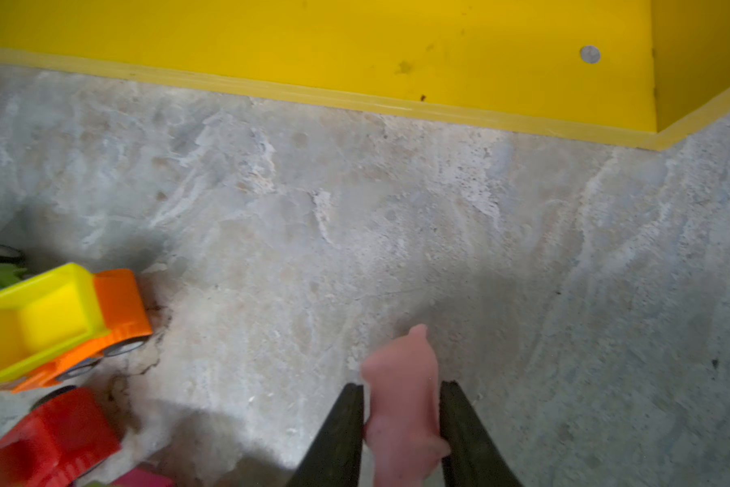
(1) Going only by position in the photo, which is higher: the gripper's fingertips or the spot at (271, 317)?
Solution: the spot at (271, 317)
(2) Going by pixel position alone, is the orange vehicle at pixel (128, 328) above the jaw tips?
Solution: yes
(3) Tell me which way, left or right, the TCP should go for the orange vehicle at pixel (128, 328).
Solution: left
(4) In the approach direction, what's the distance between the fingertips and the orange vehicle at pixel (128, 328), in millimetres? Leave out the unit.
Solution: 15
